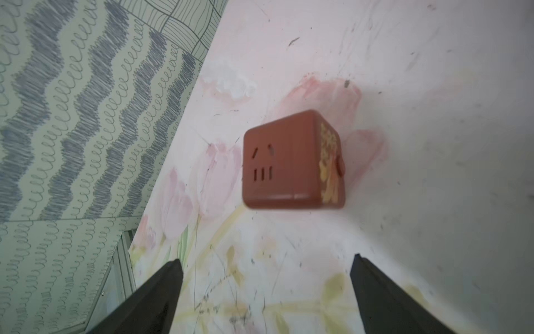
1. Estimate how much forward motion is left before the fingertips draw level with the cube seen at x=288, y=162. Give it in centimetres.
3.9 cm
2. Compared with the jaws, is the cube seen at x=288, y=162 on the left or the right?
right
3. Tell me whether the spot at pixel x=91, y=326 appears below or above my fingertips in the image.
below
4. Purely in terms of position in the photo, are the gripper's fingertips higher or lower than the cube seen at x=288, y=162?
lower
